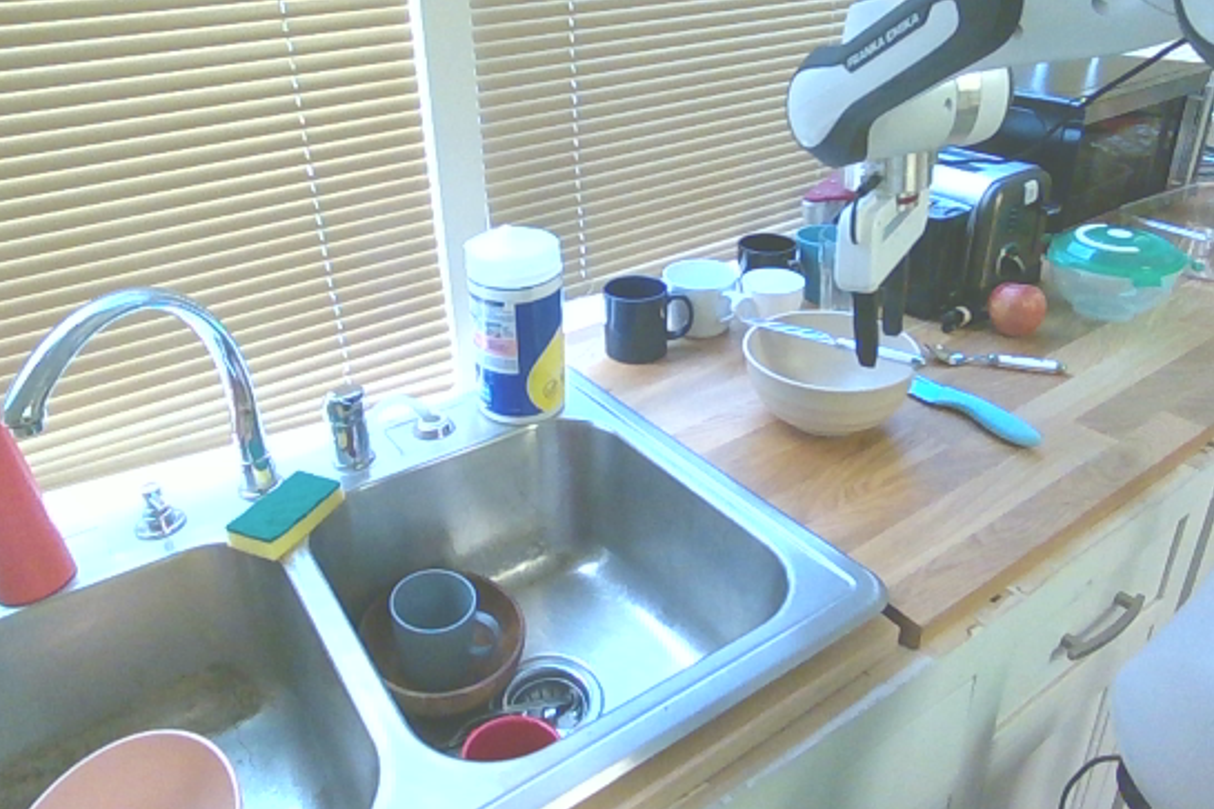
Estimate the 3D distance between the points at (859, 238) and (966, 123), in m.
0.133
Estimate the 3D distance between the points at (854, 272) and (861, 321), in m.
0.080
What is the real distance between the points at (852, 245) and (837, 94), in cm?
16.8
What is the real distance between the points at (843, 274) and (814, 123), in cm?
16.5
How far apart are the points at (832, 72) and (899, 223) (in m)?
0.233
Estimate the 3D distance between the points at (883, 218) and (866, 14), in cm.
18.1
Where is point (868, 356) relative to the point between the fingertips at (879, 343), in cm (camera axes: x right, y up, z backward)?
-2.6, -1.1, 4.0
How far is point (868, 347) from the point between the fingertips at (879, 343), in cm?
5.3
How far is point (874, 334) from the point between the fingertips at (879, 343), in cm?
6.4
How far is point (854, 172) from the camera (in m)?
0.820
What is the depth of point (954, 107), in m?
0.689
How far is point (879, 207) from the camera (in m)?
0.787
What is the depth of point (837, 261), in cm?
79.9
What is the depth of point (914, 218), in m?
0.891
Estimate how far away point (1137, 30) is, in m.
0.493
